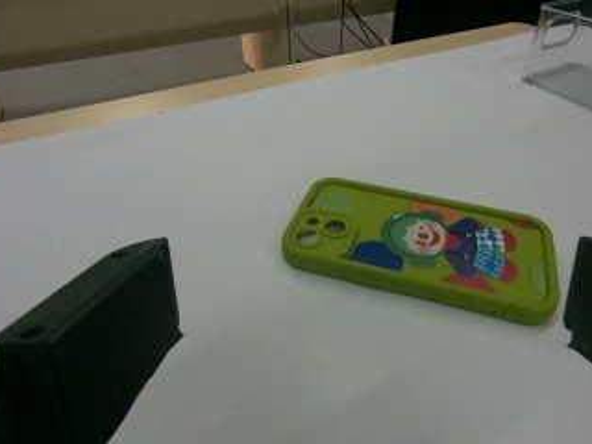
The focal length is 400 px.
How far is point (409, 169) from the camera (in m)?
0.307
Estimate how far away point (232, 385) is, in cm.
17.9
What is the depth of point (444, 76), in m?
0.438
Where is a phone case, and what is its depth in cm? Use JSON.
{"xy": [459, 254], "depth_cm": 22.8}
